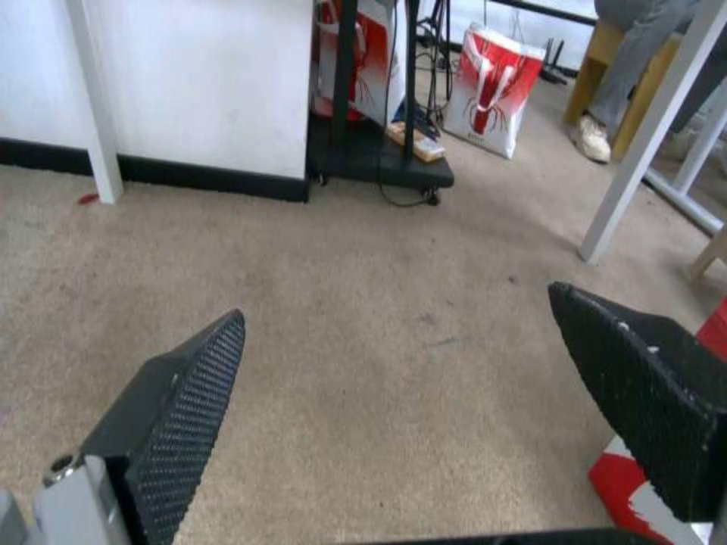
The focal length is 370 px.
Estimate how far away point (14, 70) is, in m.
0.755
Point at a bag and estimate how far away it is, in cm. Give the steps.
Pixel: (498, 70)
Endpoints: (454, 78), (526, 101)
Size in the image = sqrt((526 - 454)^2 + (101 - 78)^2) = 76 px
Physical size ≈ 27.3 cm
Distance from the camera = focal length * physical size / size in the image = 370 * 27.3 / 76 = 132.9 cm
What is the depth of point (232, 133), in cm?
86.0
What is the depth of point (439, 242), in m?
0.945
